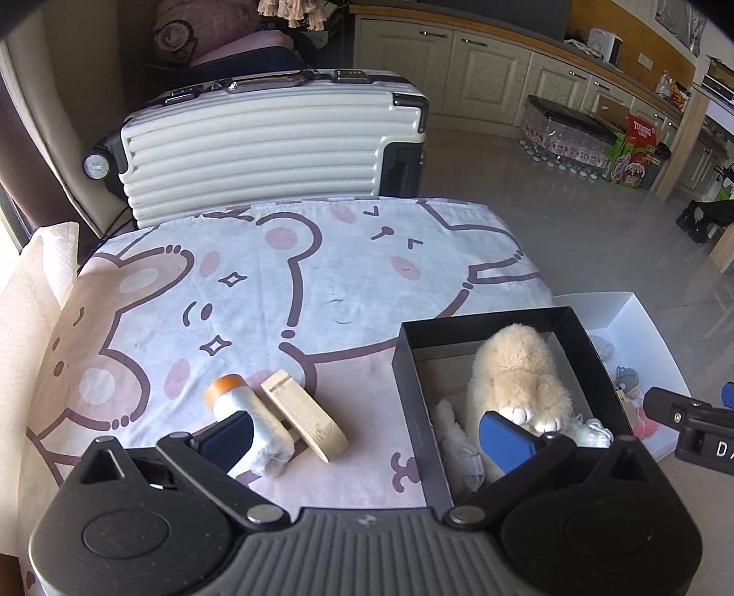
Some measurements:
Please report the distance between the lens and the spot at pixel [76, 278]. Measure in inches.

Looks like 16.5 in.

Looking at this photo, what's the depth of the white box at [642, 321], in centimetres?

Maybe 52.7 cm.

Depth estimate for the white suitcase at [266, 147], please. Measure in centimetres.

Approximately 43.2 cm.

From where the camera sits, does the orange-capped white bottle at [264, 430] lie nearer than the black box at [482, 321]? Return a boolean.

True

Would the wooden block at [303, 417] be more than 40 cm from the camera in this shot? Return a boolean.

False

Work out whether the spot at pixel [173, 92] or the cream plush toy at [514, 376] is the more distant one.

The spot at pixel [173, 92].

